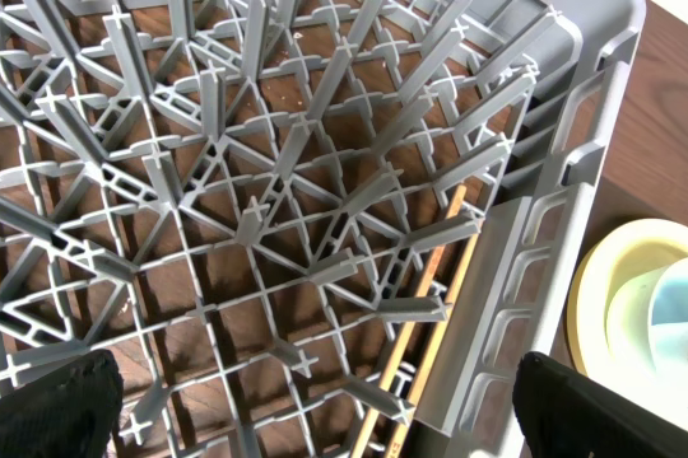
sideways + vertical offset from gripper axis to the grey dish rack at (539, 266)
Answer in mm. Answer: Right: 133 mm, then down: 52 mm.
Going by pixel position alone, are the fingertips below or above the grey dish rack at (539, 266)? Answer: Below.
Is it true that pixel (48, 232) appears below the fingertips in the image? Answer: No.
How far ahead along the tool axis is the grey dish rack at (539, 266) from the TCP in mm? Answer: 136 mm.
